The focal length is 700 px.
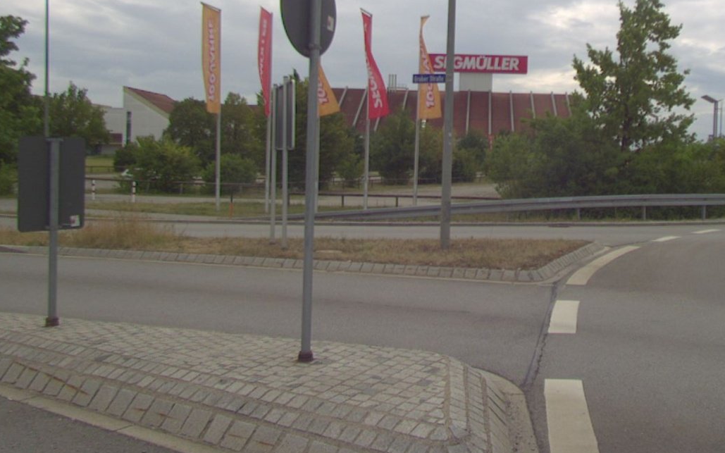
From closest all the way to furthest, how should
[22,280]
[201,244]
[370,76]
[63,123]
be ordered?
[22,280] → [201,244] → [370,76] → [63,123]

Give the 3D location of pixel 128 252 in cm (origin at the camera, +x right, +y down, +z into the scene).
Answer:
(-382, 39, 1230)

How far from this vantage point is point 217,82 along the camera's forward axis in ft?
93.5

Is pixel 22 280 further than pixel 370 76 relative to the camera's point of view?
No

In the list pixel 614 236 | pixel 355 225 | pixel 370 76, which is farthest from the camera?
pixel 370 76

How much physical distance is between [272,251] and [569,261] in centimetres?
472

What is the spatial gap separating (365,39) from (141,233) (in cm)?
1597

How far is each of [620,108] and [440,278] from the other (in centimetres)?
2342

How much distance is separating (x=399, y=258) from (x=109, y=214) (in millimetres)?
18349

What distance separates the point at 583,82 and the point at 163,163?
2773 centimetres

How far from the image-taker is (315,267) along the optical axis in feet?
34.2

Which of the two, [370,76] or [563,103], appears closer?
[370,76]

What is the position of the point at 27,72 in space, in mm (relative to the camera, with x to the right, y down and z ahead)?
(-15691, -7135, 35059)

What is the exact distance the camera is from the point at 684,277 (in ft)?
30.1

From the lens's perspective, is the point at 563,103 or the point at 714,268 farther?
the point at 563,103

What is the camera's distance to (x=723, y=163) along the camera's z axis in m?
37.6

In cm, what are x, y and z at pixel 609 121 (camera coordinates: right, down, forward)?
(1035, -423, 2823)

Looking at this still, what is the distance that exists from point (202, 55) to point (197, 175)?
2000 cm

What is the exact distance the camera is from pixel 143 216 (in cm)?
1391

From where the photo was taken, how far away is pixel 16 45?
35.0m

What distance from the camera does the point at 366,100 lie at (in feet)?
92.2

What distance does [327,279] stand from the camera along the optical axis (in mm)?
9739

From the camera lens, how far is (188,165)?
4688 cm
